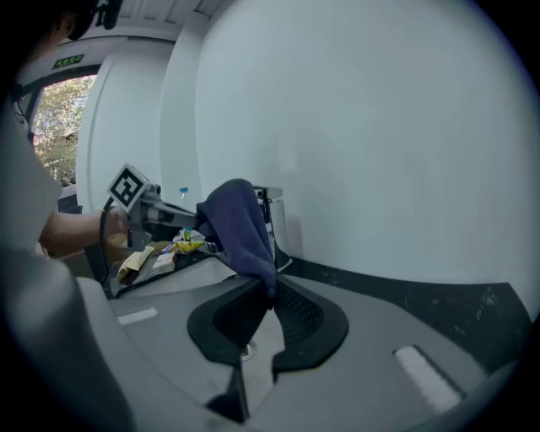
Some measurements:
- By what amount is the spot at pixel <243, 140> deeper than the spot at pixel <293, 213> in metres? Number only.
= 0.07
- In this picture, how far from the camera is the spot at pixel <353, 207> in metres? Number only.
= 0.21
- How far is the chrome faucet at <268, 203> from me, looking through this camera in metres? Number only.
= 0.23
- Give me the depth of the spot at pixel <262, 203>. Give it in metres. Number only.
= 0.23
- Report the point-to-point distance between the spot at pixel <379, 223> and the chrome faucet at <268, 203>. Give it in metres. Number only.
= 0.20
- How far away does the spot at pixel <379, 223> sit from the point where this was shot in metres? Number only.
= 0.18
